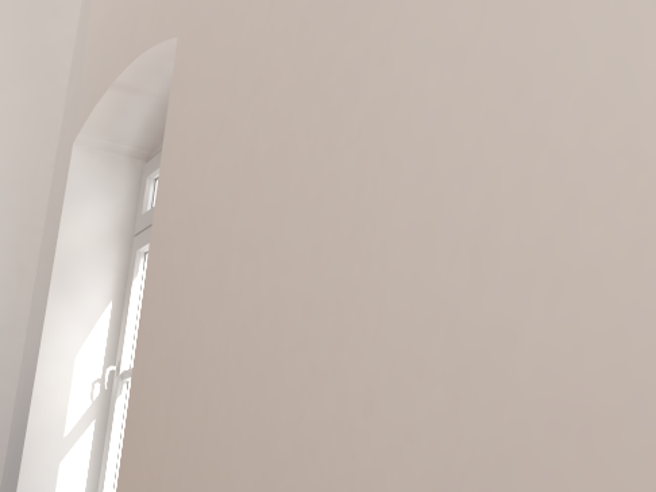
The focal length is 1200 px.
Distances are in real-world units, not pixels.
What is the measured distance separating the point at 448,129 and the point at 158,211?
173 centimetres

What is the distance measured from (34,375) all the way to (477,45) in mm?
3180

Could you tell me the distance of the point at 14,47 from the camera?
546cm

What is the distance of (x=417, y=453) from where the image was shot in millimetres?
2171

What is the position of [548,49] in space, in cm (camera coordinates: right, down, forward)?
(37, -33, 205)

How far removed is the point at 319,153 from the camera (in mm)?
2804

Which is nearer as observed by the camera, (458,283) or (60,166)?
(458,283)

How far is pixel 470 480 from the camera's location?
6.61 ft

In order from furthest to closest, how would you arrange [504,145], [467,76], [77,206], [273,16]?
[77,206], [273,16], [467,76], [504,145]

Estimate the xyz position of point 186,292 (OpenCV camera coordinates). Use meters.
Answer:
(-0.40, 0.13, 3.43)

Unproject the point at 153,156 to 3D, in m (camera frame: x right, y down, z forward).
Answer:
(-0.77, -0.40, 5.25)

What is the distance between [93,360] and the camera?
503cm

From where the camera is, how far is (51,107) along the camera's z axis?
5.49 meters

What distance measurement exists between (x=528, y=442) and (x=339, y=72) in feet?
3.84

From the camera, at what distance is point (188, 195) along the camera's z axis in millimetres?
3603

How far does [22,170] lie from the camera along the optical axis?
536 cm

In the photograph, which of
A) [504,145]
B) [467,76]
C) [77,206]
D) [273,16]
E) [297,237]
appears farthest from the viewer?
[77,206]

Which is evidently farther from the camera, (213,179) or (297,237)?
(213,179)

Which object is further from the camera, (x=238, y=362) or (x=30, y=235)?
(x=30, y=235)

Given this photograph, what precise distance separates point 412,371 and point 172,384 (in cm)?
130

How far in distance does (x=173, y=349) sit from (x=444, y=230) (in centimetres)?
141

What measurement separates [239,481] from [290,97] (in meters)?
0.95

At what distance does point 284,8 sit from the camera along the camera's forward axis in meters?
3.20
